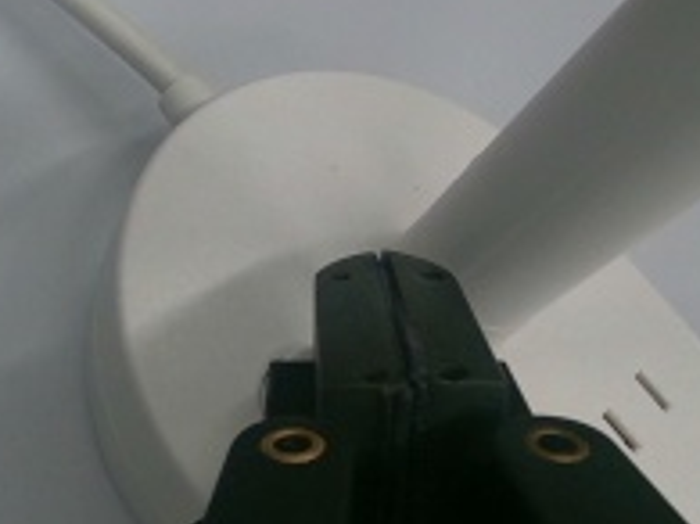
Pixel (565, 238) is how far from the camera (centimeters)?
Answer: About 8.2 centimeters
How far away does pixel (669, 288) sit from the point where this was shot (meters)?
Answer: About 0.209 meters
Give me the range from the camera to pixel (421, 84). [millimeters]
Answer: About 206 millimeters
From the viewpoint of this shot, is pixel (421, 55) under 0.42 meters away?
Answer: Yes
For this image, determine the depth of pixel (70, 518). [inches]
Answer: About 4.6 inches
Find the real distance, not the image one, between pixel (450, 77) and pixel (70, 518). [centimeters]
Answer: About 14.9 centimeters
